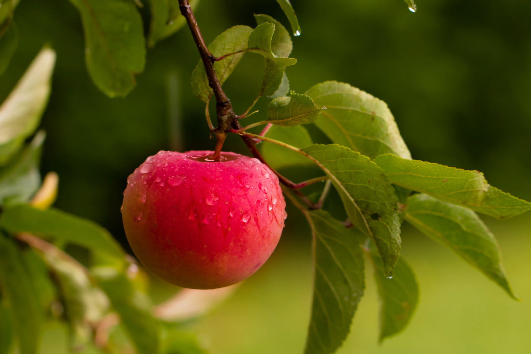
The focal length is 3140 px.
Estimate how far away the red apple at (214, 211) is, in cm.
114.6
